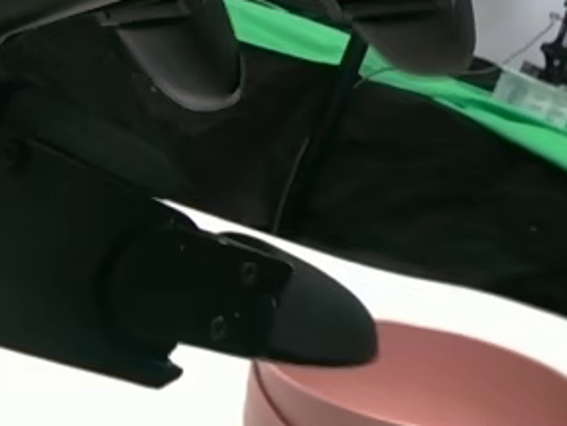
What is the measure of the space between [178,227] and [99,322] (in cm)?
1.6

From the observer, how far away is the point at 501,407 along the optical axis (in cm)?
31.2

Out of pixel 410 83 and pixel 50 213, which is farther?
pixel 410 83

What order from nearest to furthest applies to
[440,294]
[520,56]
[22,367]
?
[22,367] → [440,294] → [520,56]

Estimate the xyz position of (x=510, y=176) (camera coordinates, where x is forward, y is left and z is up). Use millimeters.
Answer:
(911, -269, 43)

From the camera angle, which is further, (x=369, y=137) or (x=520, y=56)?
(x=520, y=56)

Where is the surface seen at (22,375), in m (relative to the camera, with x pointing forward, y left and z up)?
(0.317, 0.101, -0.063)

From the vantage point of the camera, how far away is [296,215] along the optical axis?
3.043 ft

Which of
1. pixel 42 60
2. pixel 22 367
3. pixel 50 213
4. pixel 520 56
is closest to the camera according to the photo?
pixel 50 213

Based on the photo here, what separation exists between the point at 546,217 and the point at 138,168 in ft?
2.898

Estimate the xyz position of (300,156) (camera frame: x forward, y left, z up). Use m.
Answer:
(0.908, -0.020, 0.066)

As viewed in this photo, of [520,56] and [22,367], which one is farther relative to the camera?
[520,56]

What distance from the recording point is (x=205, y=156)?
90.8 centimetres

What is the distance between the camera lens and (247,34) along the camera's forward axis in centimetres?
89.9

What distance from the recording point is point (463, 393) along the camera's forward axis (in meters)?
0.321

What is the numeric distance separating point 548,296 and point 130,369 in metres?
0.917

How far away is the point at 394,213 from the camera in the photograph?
931 millimetres

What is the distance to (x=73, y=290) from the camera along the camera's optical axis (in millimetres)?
98

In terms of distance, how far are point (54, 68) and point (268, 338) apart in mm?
828

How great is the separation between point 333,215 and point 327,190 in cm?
3.2

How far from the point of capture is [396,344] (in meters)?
0.325

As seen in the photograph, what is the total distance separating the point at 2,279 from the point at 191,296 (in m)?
0.025

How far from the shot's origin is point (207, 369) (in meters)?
0.368
